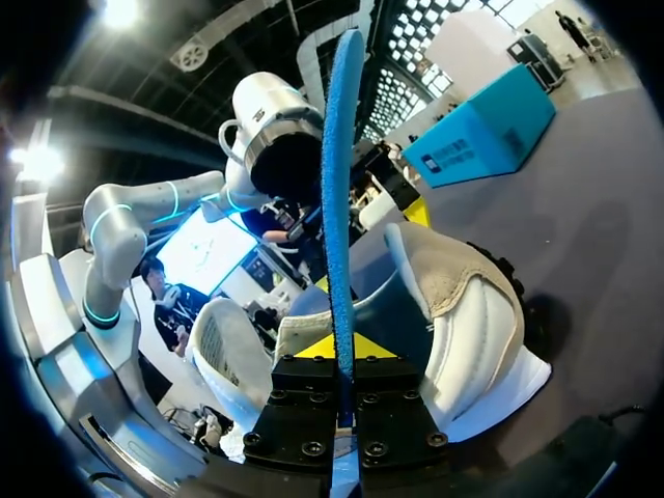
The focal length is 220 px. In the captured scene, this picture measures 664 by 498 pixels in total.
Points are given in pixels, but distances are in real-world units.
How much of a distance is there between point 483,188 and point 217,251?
193.0 cm

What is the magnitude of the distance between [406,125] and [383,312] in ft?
25.521

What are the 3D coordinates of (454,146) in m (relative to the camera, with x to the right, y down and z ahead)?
(0.218, -0.219, 0.363)

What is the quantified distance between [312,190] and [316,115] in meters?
0.102

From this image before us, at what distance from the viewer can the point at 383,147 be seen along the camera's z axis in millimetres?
179

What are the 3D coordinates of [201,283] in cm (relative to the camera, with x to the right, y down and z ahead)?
(-128.5, 25.3, 162.1)

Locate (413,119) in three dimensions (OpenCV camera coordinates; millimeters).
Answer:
(2229, -4523, 6048)

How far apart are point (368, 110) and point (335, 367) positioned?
8.346 m

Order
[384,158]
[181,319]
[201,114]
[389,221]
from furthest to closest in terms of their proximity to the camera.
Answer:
[201,114], [181,319], [389,221], [384,158]

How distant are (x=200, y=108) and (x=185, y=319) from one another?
4.845 m

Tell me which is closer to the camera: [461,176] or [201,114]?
[461,176]

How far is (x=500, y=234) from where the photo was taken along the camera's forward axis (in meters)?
0.209

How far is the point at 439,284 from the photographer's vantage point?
88mm

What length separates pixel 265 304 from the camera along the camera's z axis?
3952mm

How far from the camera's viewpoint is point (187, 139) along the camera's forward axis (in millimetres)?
3658

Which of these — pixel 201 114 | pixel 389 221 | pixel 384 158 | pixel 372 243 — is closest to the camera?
pixel 384 158

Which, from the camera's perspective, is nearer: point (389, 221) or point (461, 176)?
point (461, 176)

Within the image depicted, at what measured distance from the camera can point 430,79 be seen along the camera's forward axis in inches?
191.80

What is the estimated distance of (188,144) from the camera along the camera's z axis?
3.778 metres

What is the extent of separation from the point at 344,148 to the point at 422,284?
0.063 meters

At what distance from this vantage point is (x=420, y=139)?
0.450 meters

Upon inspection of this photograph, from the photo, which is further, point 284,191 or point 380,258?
point 380,258

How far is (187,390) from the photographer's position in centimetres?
169.6
